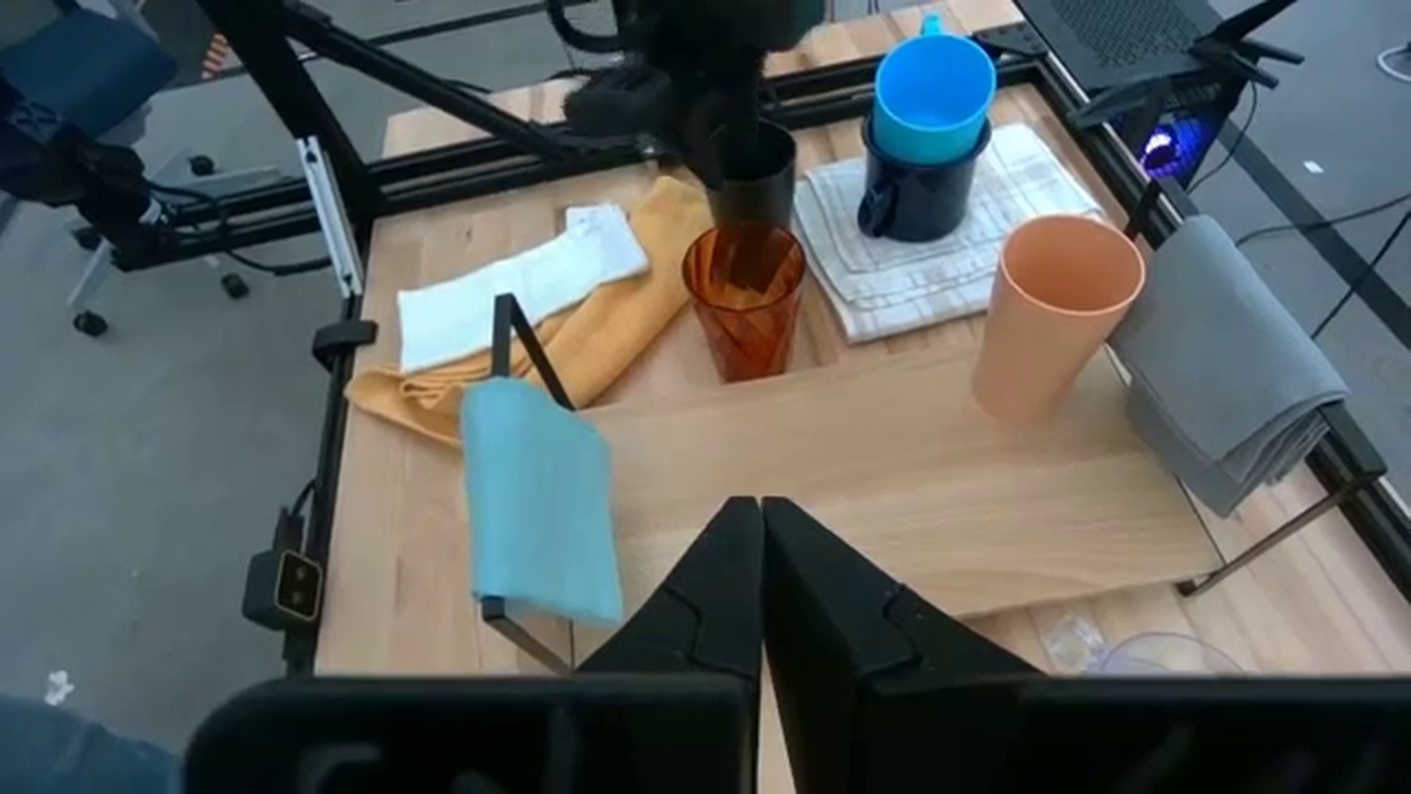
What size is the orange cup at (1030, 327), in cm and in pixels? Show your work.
Physical size ≈ 14.1 cm
Opposite edges: (980, 404), (1101, 222)
Apparent size = √((1101 - 980)² + (404 - 222)²) = 219 px
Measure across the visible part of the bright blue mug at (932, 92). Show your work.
Physical size ≈ 8.7 cm
Opposite edges: (878, 75), (987, 111)
Apparent size = √((987 - 878)² + (111 - 75)²) = 115 px
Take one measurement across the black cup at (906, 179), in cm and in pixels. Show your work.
Physical size ≈ 8.7 cm
Opposite edges: (866, 177), (972, 183)
Apparent size = √((972 - 866)² + (183 - 177)²) = 106 px
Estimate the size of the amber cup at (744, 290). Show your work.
Physical size ≈ 11.9 cm
Opposite edges: (744, 223), (744, 380)
Apparent size = 380 - 223 = 157 px
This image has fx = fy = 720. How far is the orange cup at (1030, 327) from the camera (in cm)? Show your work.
Depth = focal length · physical size / apparent size = 720 · 14.1 / 219 = 46.4 cm
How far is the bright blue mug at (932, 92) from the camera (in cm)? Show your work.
Depth = focal length · physical size / apparent size = 720 · 8.7 / 115 = 54.5 cm
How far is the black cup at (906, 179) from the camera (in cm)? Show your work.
Depth = focal length · physical size / apparent size = 720 · 8.7 / 106 = 59.1 cm
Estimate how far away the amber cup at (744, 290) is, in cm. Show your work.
Depth = focal length · physical size / apparent size = 720 · 11.9 / 157 = 54.6 cm
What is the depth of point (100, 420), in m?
1.800
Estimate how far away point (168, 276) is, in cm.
207.4
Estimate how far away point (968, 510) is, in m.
0.472
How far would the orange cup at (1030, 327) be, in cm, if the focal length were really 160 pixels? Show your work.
Depth = focal length · physical size / apparent size = 160 · 14.1 / 219 = 10.3 cm
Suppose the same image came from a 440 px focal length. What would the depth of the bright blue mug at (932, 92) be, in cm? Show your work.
Depth = focal length · physical size / apparent size = 440 · 8.7 / 115 = 33.3 cm
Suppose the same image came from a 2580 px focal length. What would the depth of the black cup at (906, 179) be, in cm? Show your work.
Depth = focal length · physical size / apparent size = 2580 · 8.7 / 106 = 211.8 cm
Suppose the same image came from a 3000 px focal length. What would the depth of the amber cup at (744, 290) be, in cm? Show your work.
Depth = focal length · physical size / apparent size = 3000 · 11.9 / 157 = 227.4 cm
